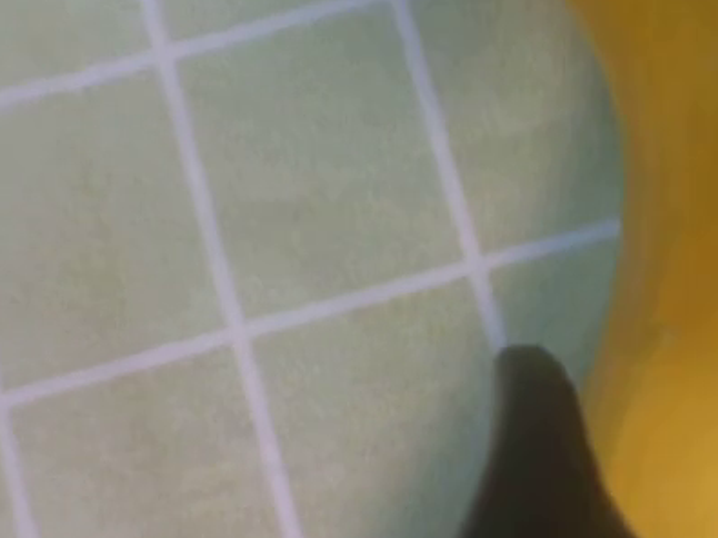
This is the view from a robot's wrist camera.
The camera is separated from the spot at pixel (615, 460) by 0.163 m.
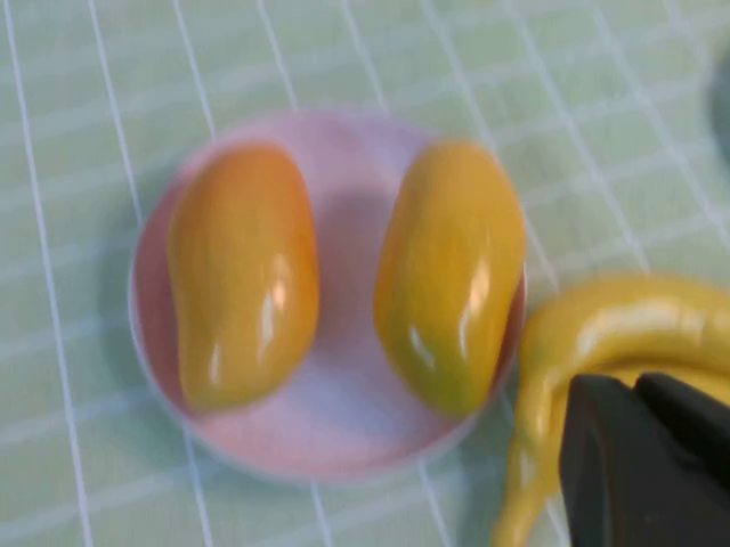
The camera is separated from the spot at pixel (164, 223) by 0.333 m.
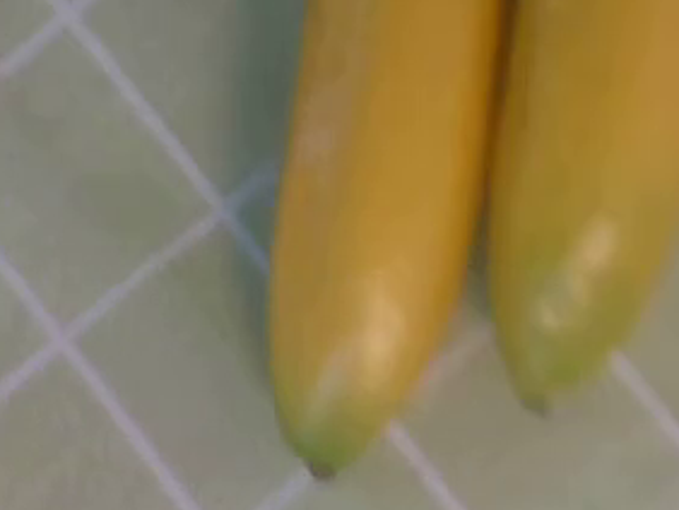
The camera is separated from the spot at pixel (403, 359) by 0.248 m.
